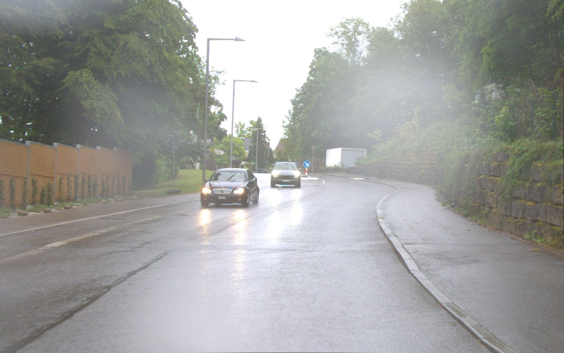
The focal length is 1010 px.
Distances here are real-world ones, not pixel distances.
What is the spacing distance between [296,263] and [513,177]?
8753 mm

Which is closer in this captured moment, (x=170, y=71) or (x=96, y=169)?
(x=96, y=169)

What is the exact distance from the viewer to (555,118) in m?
21.4

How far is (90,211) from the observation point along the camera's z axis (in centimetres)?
2891

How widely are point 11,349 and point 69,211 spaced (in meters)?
20.4

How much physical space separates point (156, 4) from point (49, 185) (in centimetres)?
1082

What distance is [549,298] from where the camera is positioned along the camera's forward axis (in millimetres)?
11036

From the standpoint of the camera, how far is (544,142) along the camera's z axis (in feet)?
69.1

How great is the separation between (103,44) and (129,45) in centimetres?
116

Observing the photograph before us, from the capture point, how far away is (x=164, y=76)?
38.8 m

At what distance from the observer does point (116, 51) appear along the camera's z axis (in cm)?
3753

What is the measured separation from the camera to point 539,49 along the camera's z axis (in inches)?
2196

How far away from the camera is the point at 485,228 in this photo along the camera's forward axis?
22.9 metres

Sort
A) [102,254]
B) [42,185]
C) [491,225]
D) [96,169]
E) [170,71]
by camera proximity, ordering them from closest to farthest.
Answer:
1. [102,254]
2. [491,225]
3. [42,185]
4. [96,169]
5. [170,71]

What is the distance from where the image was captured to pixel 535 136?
78.3 feet

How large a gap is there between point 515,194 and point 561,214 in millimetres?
4530

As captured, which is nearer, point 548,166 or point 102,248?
point 102,248

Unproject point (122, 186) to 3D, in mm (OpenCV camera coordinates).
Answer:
(-5994, 504, 38266)

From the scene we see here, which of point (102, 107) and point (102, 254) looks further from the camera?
point (102, 107)

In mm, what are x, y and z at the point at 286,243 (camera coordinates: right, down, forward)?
(130, 1336, 19349)

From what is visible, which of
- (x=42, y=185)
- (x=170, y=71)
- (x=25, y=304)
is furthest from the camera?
(x=170, y=71)

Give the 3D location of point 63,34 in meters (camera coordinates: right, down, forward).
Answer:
(-8.82, -5.59, 41.02)

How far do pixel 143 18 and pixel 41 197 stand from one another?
1157 cm
